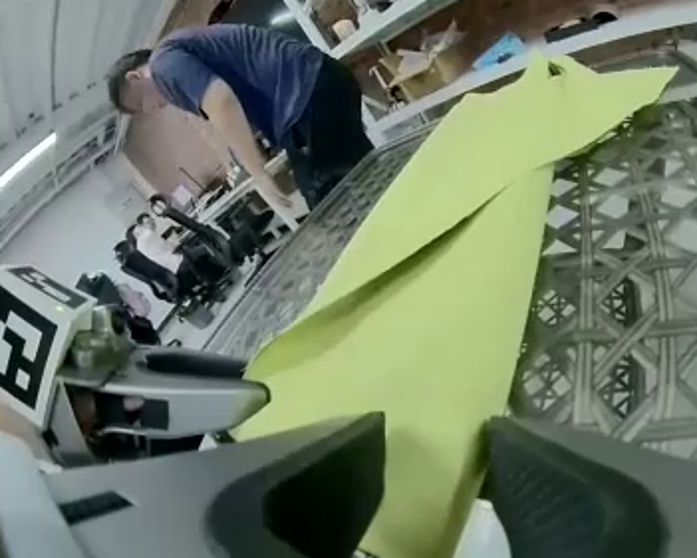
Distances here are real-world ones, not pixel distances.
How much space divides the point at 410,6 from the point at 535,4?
2.636ft

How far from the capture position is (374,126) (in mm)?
1493

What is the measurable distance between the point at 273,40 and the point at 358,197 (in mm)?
750

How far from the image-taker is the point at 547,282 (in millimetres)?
145

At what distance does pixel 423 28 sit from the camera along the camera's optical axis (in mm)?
1448

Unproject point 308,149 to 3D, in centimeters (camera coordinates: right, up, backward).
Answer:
(-14.1, 41.6, -95.2)

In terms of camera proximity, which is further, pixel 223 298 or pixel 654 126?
pixel 223 298

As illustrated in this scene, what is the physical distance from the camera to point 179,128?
3.236m

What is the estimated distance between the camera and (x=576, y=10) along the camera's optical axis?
93.0 centimetres

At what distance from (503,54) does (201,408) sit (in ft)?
4.818

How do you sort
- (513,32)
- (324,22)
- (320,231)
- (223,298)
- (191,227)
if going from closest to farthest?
(320,231) < (513,32) < (324,22) < (191,227) < (223,298)

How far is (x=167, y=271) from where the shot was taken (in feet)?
9.822

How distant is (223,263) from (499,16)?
2.544 metres

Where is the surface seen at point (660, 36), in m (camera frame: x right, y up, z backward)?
(1.487, 1.306, -0.719)

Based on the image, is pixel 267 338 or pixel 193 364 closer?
pixel 193 364

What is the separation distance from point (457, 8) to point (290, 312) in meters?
1.936

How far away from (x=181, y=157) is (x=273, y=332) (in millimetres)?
4217

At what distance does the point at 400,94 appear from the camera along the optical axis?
136.9 cm

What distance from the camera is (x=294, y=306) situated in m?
0.356

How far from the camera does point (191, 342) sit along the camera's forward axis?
3.074 metres

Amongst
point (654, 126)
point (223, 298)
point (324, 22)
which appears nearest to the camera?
point (654, 126)

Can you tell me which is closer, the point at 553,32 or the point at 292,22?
the point at 553,32

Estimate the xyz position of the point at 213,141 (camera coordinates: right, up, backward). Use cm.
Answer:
(-154.0, 146.9, -315.9)
